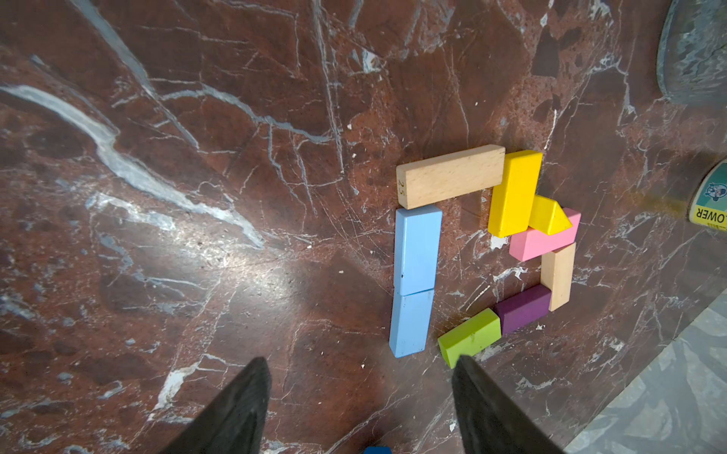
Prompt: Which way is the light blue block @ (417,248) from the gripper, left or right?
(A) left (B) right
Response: B

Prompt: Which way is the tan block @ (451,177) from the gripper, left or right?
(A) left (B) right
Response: B

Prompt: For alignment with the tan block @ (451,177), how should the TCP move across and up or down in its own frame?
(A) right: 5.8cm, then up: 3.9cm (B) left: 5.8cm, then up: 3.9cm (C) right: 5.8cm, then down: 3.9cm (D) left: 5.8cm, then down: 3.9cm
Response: A

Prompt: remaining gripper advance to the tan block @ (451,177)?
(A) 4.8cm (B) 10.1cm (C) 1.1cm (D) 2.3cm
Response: B

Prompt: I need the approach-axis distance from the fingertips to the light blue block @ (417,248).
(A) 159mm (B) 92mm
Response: B

